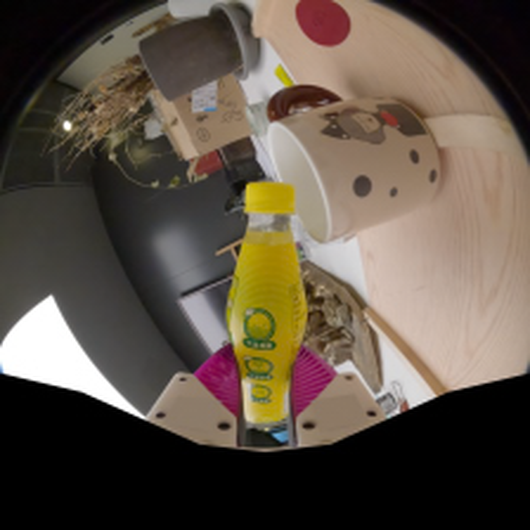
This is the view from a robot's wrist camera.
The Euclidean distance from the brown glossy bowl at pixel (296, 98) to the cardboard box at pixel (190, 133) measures 560 millimetres.
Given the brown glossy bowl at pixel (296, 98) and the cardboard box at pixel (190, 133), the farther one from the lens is the cardboard box.
